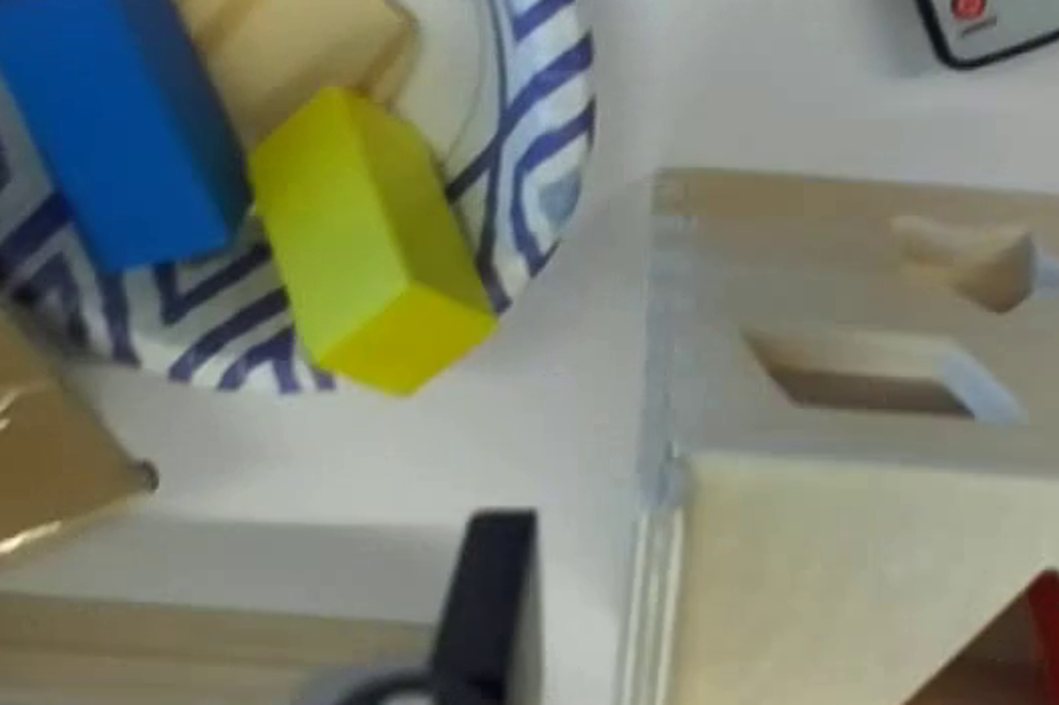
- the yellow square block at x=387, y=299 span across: 4 cm.
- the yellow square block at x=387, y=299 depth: 28 cm.
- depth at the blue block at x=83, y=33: 28 cm.
